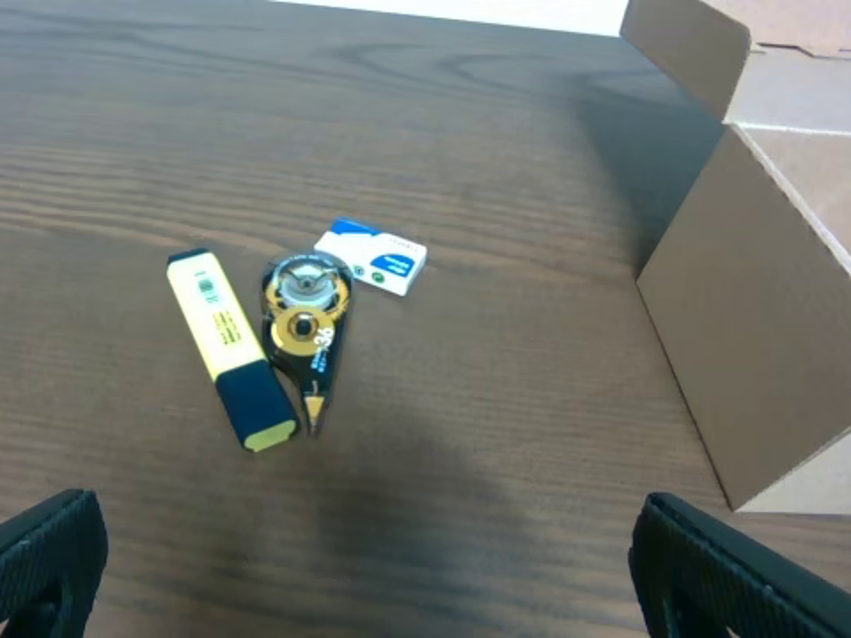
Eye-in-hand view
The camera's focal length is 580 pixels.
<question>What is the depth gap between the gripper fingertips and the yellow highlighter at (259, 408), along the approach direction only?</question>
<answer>approximately 4.9 inches</answer>
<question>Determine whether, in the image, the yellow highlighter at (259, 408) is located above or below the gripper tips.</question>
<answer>above</answer>
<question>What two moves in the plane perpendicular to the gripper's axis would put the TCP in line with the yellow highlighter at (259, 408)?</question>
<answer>left by 1.7 inches; down by 2.5 inches</answer>
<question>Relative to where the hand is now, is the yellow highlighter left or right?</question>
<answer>left</answer>
